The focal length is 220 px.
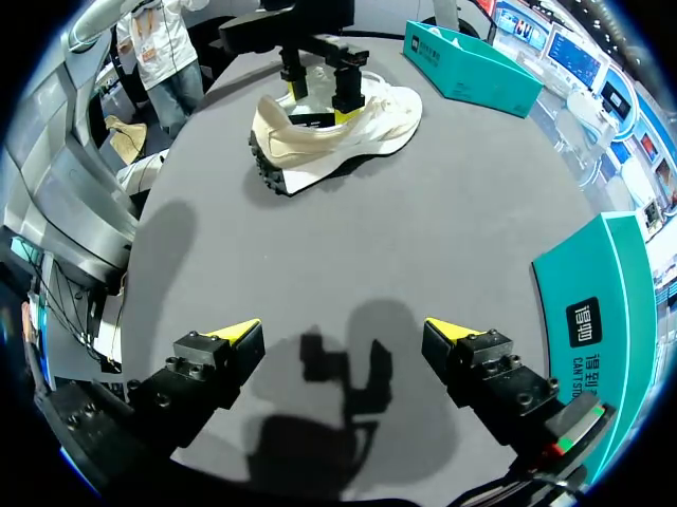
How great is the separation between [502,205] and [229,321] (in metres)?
0.402

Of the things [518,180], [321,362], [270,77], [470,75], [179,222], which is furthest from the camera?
[270,77]

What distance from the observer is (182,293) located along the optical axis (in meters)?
0.221

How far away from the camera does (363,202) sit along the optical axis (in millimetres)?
274

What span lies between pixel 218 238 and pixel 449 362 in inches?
10.80

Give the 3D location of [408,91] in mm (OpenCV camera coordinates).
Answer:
(109, -253, 299)

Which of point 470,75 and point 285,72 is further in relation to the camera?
point 470,75

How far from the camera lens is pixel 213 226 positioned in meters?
0.261

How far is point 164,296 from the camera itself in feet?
0.714

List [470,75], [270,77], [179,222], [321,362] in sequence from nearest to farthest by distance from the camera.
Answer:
[321,362], [179,222], [470,75], [270,77]

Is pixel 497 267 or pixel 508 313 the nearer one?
pixel 508 313

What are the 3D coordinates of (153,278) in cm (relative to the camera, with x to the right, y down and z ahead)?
(-26.2, 4.9, 22.7)

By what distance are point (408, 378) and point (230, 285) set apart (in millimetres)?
216

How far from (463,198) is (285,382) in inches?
12.57

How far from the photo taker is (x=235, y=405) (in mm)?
171

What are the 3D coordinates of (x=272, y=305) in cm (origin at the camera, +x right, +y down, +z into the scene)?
(-7.4, 6.5, 22.1)

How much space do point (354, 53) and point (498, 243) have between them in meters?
0.280

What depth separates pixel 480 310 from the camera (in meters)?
0.216

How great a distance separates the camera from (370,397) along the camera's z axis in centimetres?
18.1

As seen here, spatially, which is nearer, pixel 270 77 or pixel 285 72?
pixel 285 72

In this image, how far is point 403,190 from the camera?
11.14 inches

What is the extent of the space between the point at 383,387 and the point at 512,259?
0.231m

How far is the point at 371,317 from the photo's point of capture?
216 millimetres
